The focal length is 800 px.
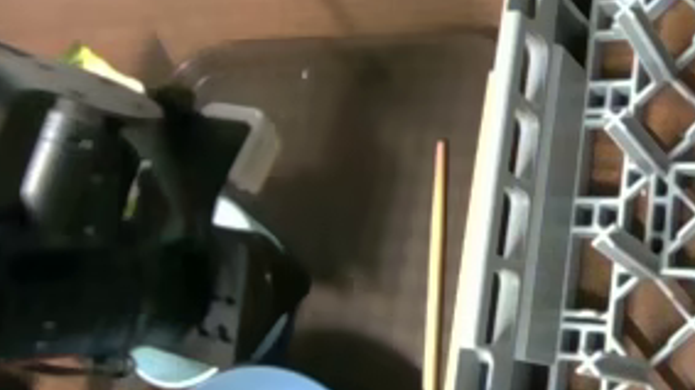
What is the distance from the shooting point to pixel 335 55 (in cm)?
55.7

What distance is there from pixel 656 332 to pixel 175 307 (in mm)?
233

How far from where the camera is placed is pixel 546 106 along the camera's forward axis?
0.390m

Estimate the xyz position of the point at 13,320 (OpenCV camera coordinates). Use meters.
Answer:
(-0.122, 0.047, 0.326)

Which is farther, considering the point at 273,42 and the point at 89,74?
the point at 273,42

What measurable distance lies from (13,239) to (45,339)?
0.146ft

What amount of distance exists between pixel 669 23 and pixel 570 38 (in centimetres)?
5.7

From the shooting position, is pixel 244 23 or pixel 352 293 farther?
pixel 244 23

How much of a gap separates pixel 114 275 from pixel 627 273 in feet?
0.791

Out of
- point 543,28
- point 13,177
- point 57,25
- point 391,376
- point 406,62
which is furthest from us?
point 57,25

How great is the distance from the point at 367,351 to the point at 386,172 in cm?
11.1

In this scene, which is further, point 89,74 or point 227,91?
point 227,91

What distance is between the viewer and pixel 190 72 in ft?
2.096

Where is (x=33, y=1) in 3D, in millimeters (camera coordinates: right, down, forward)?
(-281, -178, 798)

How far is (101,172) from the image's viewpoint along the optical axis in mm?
327

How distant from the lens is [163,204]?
0.360m

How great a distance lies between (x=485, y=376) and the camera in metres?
0.349

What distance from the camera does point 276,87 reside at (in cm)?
58.2

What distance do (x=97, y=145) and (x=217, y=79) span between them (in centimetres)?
30.5

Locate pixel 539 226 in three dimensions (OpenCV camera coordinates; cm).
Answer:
(9.4, 1.6, 38.3)

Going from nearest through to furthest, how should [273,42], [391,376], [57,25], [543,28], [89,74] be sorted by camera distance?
[89,74] → [543,28] → [391,376] → [273,42] → [57,25]

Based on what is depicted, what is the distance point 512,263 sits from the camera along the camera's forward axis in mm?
367

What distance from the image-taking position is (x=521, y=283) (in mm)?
373
